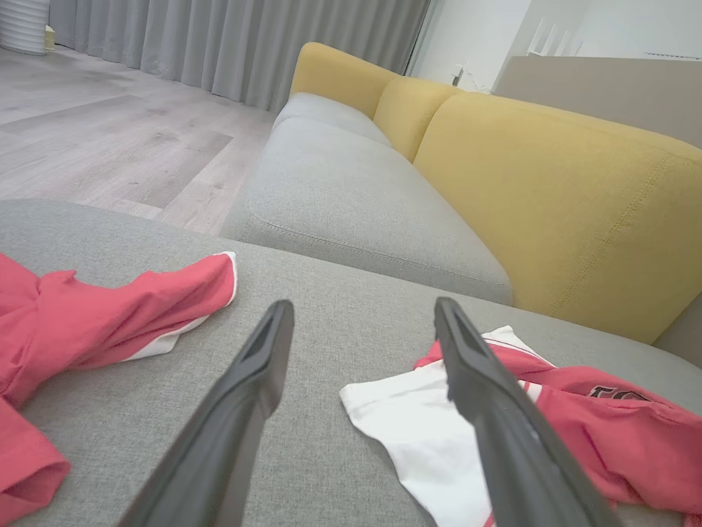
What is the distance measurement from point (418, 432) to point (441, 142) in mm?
1313

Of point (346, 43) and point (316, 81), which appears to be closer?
point (316, 81)

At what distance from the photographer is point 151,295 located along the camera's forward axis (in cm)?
21.7

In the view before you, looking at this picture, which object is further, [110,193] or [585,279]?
[110,193]

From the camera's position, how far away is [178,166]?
1.562 m

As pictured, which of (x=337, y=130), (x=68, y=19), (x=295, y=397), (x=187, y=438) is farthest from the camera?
(x=68, y=19)

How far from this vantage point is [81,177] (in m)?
1.205

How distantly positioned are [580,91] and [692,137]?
0.489 metres

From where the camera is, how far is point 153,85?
2.838m

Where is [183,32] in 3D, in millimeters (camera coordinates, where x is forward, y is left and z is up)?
(3157, 1454, 2005)

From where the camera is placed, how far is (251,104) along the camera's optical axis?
348.0 cm

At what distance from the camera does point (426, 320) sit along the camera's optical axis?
37.4 cm

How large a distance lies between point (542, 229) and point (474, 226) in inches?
10.18

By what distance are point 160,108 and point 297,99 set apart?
2.998 feet

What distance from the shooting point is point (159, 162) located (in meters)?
1.534

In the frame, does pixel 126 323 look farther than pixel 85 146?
No

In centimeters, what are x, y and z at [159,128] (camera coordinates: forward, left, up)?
(193.6, 101.9, 71.7)

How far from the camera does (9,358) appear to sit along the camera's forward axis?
17.3cm

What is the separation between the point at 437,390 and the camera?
0.863 ft

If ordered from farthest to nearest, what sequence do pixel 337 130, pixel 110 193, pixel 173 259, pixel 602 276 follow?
1. pixel 337 130
2. pixel 110 193
3. pixel 602 276
4. pixel 173 259

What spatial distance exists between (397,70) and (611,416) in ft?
12.312

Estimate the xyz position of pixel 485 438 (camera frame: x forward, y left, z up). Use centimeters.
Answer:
(6.8, -2.7, -3.5)

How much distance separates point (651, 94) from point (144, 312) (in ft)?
4.116
